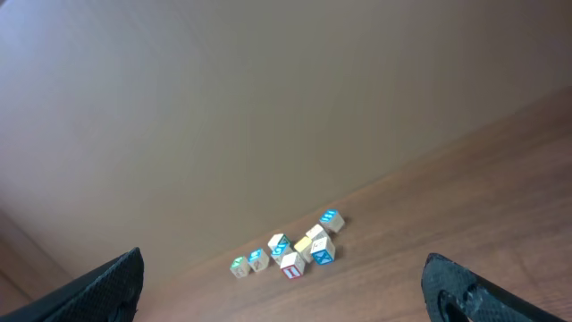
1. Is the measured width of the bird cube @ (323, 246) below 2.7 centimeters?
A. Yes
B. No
B
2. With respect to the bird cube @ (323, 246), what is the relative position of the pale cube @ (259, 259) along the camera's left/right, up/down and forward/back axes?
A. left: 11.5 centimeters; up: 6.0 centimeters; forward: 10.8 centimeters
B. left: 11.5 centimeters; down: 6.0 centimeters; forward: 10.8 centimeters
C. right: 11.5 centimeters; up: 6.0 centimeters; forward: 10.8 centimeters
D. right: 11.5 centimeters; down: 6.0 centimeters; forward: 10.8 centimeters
B
